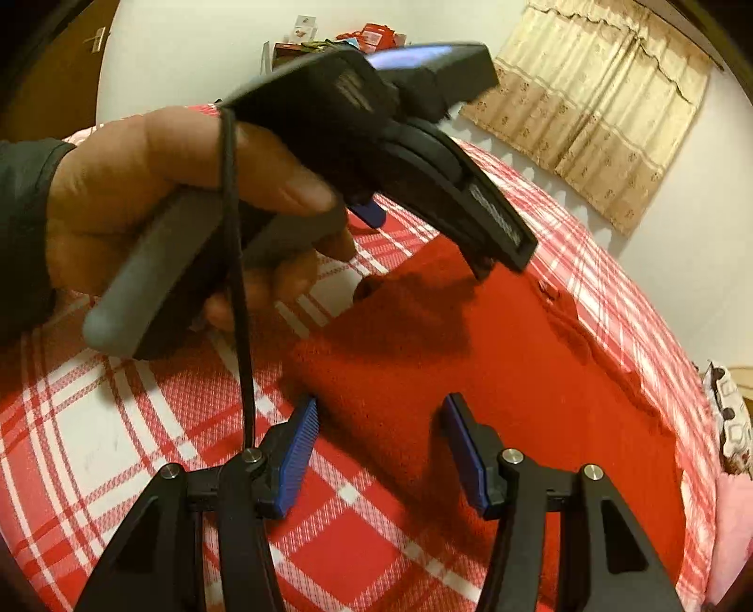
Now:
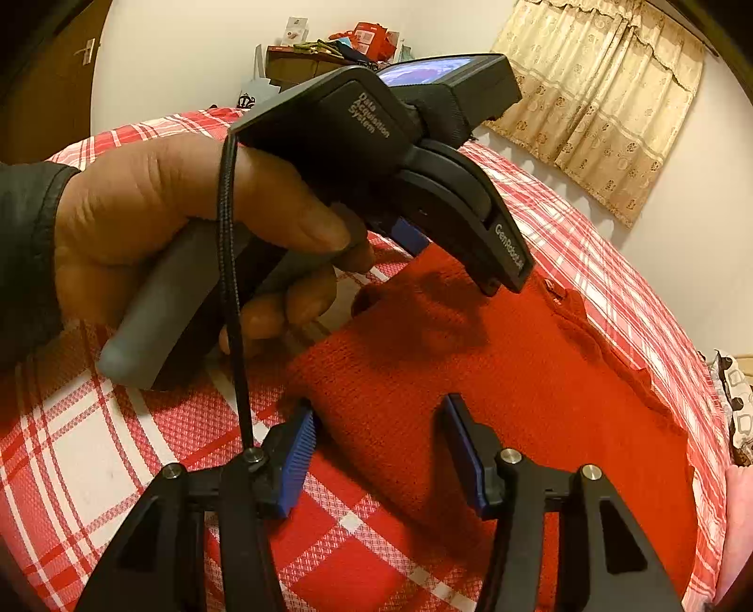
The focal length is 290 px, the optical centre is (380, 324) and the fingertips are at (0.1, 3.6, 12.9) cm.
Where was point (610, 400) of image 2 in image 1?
[601, 396]
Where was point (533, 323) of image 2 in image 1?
[526, 320]
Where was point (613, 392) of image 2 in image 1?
[604, 391]
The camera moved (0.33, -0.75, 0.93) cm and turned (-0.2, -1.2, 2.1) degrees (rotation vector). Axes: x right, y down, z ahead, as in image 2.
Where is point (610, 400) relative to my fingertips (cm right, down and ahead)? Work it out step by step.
In image 1: (601, 396)
Lens distortion: too large to triangulate
Depth by eye ≈ 17.5 cm
Right of the camera ≈ 18.8 cm
Down from the camera ≈ 6.2 cm
Offset = (right, down, depth) − fingertips = (18.8, 6.2, 17.5) − (0.1, 3.6, 12.9) = (18.7, 2.6, 4.6) cm
Between the fingers? no
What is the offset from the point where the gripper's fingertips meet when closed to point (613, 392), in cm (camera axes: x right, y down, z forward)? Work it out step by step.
In image 1: (604, 391)
Lens distortion: too large to triangulate
Depth by eye ≈ 18.6 cm
Right of the camera ≈ 20.4 cm
Down from the camera ≈ 5.9 cm
Offset = (right, down, depth) − fingertips = (20.4, 5.9, 18.6) − (0.1, 3.6, 12.9) = (20.3, 2.3, 5.7) cm
Between the fingers? no
